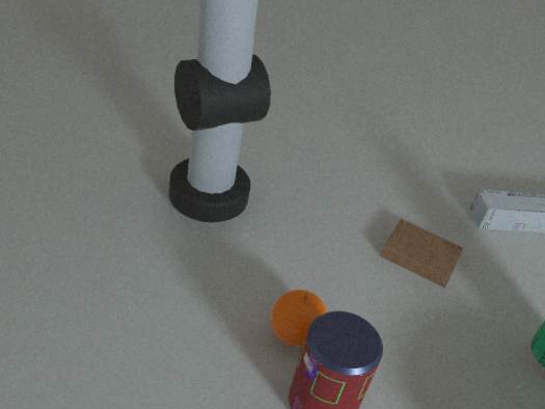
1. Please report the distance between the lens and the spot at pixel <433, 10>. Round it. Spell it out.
one hundred fifty-five centimetres
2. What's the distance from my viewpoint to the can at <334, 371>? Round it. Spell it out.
fifty-seven centimetres
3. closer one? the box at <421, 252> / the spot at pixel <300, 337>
the spot at pixel <300, 337>
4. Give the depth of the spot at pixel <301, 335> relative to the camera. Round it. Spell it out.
sixty-eight centimetres
